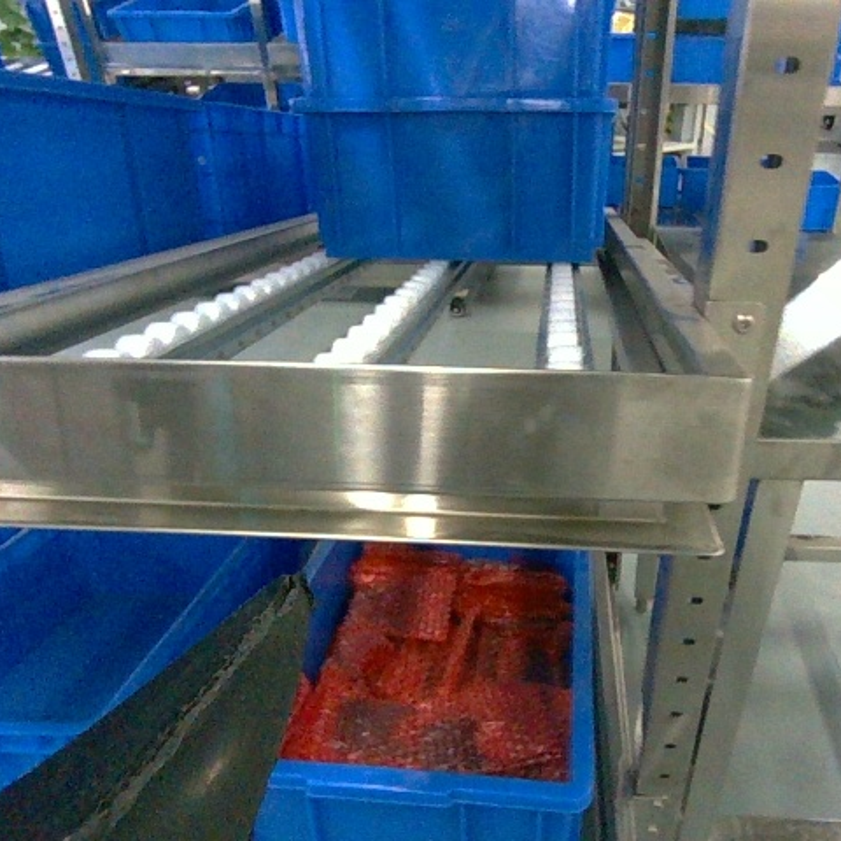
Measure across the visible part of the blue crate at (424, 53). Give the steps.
Actual span: about 31.0 cm
Edges: (302, 53), (605, 53)
Apparent span = 605 - 302 = 303 px
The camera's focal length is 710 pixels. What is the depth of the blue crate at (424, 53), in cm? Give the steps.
Distance = focal length * actual span / apparent span = 710 * 31.0 / 303 = 72.6 cm
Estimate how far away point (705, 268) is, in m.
0.445
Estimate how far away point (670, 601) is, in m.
0.582
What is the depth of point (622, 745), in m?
0.789
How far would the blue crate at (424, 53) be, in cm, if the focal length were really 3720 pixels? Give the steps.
Distance = focal length * actual span / apparent span = 3720 * 31.0 / 303 = 380.6 cm
